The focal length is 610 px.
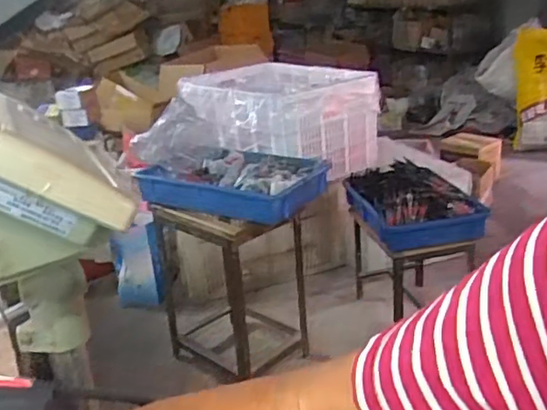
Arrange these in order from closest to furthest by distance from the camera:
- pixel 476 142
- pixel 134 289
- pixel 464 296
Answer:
1. pixel 464 296
2. pixel 134 289
3. pixel 476 142

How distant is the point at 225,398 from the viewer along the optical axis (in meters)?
0.315

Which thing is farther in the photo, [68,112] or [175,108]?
[68,112]

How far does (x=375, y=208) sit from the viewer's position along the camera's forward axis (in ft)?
5.120

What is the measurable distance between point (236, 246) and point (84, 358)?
74.0 centimetres

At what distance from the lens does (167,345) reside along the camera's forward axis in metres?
2.115

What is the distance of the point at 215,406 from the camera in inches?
12.23

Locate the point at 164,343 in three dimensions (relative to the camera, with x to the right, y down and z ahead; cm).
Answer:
(-37.5, 47.9, 211.1)

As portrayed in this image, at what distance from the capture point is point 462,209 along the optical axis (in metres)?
1.502

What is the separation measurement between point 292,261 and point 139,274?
1.687 ft

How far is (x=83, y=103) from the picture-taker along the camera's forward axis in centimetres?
274.6

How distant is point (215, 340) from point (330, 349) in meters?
0.342

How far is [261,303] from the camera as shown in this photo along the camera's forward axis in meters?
1.979

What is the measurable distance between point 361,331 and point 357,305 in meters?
0.096

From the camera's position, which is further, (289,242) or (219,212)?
(289,242)

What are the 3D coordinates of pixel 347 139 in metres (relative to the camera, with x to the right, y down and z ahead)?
(0.233, -0.206, 1.897)

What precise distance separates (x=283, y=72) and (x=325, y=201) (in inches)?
21.07

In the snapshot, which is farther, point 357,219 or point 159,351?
point 159,351

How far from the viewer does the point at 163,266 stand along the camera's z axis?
199.9cm

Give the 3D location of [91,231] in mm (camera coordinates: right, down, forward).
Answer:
(-144, 21, 486)

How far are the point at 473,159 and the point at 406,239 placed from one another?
116.4 cm

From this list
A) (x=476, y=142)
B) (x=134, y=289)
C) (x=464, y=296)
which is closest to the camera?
(x=464, y=296)

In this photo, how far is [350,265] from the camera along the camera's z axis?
212.1cm
